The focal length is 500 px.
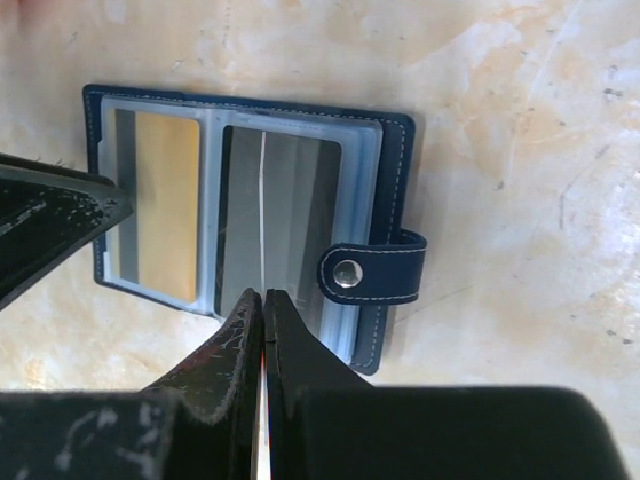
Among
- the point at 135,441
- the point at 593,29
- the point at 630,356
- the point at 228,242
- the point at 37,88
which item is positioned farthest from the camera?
the point at 37,88

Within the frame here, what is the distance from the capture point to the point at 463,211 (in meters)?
0.188

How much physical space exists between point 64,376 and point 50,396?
0.997 feet

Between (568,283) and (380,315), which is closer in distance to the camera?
(568,283)

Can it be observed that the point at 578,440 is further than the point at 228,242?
No

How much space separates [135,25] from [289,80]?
0.261ft

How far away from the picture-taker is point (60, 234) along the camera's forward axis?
7.53 inches

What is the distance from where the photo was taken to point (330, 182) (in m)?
0.189

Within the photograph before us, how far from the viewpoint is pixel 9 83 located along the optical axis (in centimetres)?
24.9

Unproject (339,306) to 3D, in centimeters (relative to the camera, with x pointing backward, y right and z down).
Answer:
(-20.2, 0.7, 2.7)

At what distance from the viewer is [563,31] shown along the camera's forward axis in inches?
6.41

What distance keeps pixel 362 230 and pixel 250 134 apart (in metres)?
0.059

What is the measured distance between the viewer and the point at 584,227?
0.176 m

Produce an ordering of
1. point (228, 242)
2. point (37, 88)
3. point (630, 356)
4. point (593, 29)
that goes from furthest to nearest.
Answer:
point (37, 88), point (228, 242), point (630, 356), point (593, 29)

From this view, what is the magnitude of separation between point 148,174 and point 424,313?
13.6cm

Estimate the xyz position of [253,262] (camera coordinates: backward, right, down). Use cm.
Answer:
(-21.1, -2.9, 1.0)

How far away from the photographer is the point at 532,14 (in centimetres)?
16.4

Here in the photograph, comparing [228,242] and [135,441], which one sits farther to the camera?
[228,242]

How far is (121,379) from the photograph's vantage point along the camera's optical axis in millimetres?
275

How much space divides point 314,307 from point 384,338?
0.032 meters

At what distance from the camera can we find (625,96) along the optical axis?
0.162m

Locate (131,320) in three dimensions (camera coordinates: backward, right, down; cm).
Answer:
(-26.1, -10.2, 4.3)

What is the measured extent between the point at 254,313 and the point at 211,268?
0.105 metres
